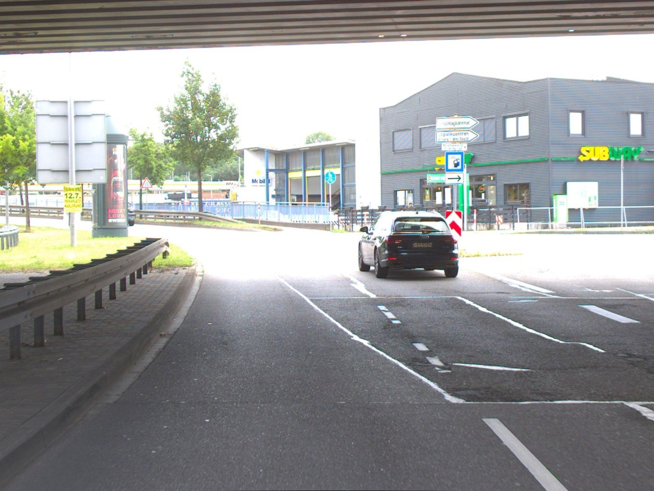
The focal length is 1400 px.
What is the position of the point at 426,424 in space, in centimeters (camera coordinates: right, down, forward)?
(75, 133, 1048)

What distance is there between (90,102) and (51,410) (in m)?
41.9

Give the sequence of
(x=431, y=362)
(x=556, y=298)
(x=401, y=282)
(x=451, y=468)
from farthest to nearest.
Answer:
(x=401, y=282) > (x=556, y=298) > (x=431, y=362) > (x=451, y=468)

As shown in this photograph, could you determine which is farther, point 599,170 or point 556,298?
point 599,170

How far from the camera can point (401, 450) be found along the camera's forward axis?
9398mm

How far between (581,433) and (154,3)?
15.6m

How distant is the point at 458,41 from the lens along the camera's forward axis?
29712 millimetres

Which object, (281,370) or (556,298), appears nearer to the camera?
(281,370)

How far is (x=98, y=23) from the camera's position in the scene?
2640 cm

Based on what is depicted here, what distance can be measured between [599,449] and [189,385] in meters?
4.61

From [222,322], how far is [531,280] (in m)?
11.3

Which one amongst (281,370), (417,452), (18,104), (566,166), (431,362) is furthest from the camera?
(18,104)

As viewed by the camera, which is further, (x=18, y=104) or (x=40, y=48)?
(x=18, y=104)

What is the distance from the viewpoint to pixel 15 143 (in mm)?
76346

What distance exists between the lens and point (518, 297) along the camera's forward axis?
2445 centimetres

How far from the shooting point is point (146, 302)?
68.7ft

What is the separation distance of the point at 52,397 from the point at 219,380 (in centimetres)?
251

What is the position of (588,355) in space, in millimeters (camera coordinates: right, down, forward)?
(2934, 1220, 15699)

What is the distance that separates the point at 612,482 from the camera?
328 inches

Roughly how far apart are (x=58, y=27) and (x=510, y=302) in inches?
415

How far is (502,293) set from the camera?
25541 mm

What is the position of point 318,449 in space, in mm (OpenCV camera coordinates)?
(-58, 1348, 9312)

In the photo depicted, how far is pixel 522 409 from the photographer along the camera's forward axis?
11353 mm
